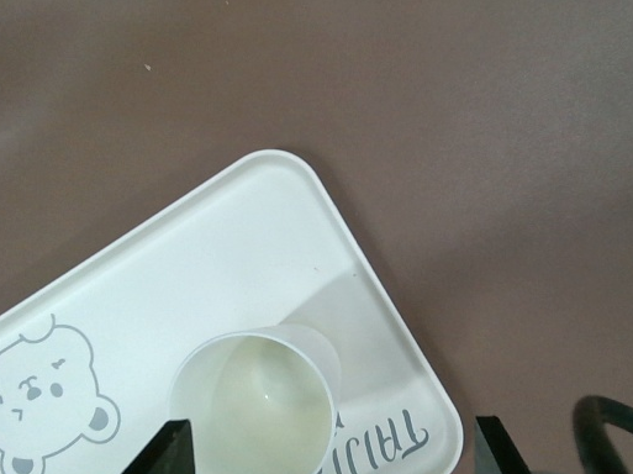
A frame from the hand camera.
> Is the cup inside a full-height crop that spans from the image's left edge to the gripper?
Yes
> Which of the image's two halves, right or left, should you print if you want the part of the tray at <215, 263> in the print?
Left
